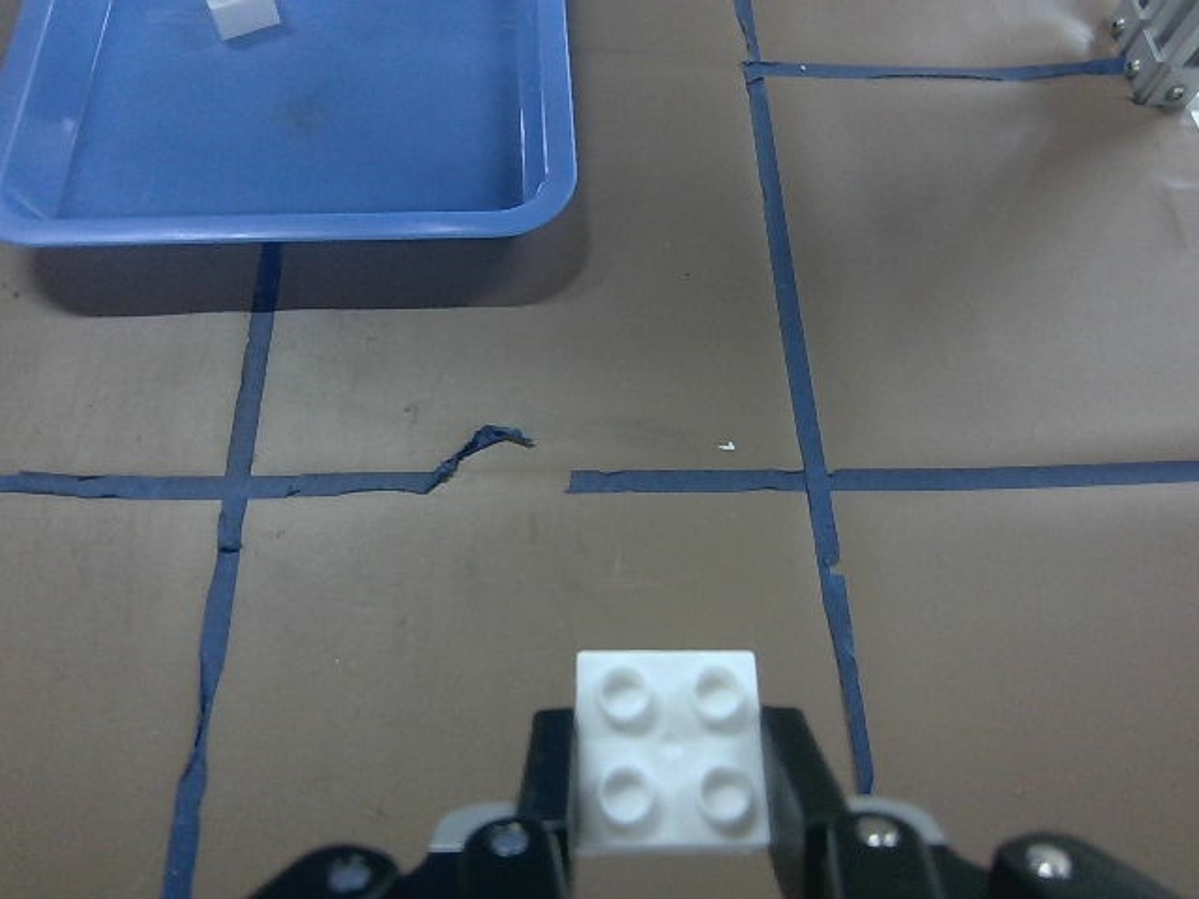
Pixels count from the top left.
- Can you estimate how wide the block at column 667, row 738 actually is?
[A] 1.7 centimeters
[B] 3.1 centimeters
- B
